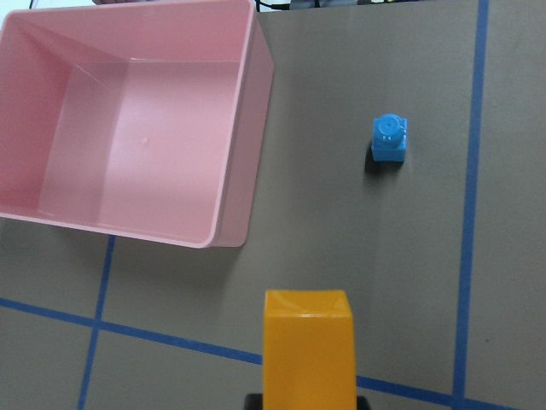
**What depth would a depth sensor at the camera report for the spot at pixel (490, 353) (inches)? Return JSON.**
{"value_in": 13.8}

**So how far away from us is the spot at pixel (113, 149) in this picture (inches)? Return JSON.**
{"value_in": 20.0}

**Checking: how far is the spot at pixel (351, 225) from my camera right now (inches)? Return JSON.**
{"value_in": 16.0}

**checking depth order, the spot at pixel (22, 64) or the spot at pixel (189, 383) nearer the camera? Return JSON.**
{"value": "spot at pixel (189, 383)"}

